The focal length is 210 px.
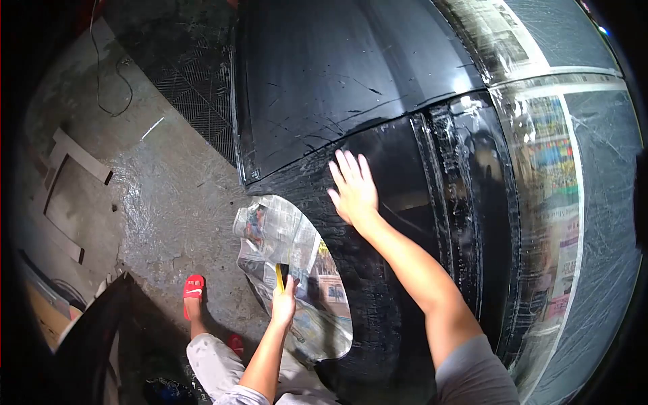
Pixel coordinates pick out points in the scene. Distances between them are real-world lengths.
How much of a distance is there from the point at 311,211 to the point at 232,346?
1.027 metres

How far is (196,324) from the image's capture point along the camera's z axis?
0.648 meters

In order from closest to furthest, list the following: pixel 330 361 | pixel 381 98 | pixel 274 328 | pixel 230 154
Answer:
pixel 274 328 → pixel 381 98 → pixel 330 361 → pixel 230 154

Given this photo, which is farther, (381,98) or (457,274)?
(381,98)

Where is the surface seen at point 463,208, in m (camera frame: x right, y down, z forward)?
(0.254, 0.014, 0.349)

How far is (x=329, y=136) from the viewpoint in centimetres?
52.0

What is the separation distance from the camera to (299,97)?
0.564 metres

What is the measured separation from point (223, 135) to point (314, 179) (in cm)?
93.8

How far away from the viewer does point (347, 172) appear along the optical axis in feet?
1.569

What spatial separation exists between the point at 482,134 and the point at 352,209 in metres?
0.317

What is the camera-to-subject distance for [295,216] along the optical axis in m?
0.712

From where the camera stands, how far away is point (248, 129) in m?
0.837

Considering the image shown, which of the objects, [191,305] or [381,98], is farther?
[191,305]

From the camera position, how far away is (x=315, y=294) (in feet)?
2.132

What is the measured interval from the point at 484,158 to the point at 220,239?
4.124 ft

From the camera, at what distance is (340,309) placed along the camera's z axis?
1.981ft

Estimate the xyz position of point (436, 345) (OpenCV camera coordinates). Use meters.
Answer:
(0.153, 0.216, 0.226)

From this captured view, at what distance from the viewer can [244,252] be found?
0.940 m

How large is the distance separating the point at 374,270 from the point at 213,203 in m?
1.005

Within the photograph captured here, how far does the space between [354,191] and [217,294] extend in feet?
3.436

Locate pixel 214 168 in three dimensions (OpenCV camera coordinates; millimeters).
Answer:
(-717, -197, 1086)

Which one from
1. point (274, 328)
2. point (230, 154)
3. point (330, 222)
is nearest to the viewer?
point (274, 328)

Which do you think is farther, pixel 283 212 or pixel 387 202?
pixel 387 202
